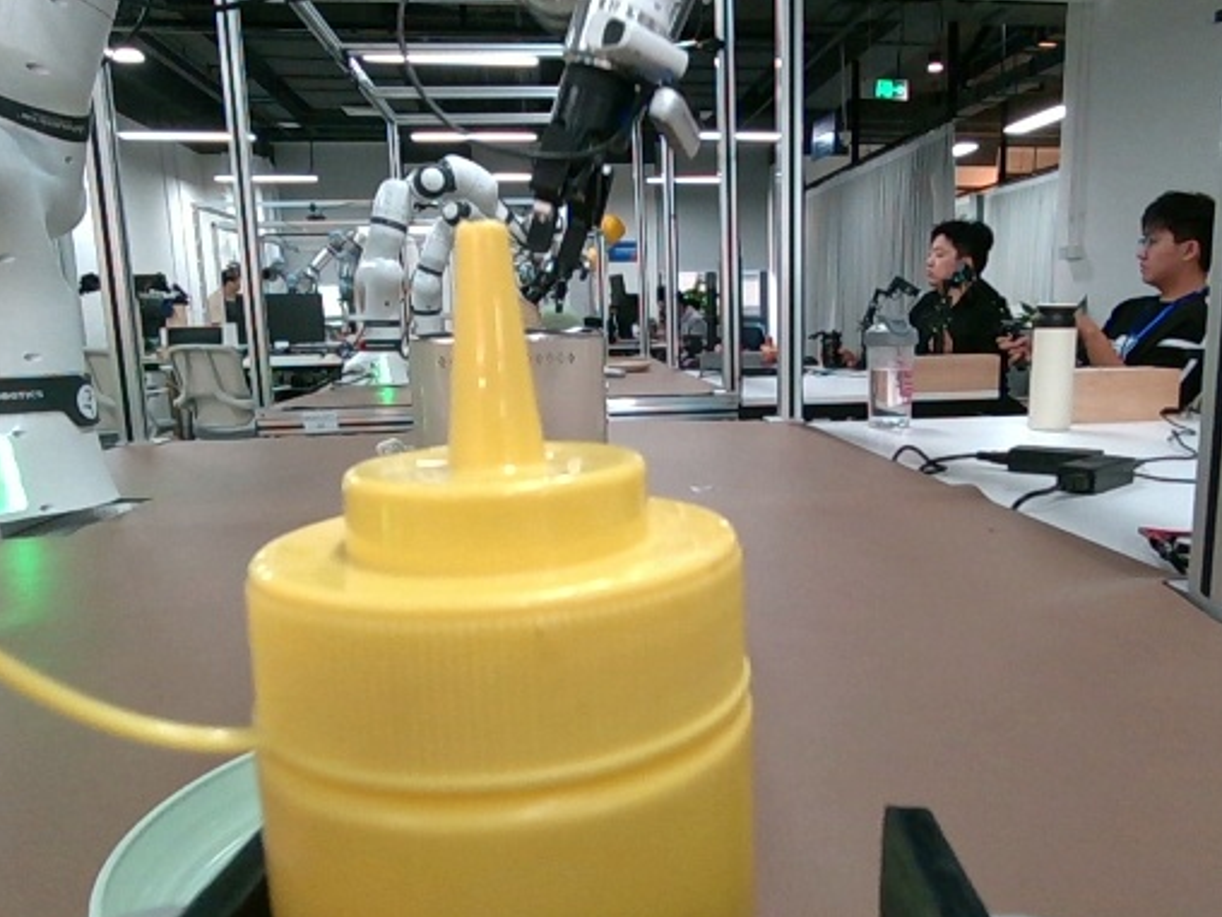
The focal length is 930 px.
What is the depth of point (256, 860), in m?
0.126
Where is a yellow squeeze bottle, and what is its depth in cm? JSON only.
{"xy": [499, 665], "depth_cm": 8.6}
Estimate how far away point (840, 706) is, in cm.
46.6
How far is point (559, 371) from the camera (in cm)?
116.6
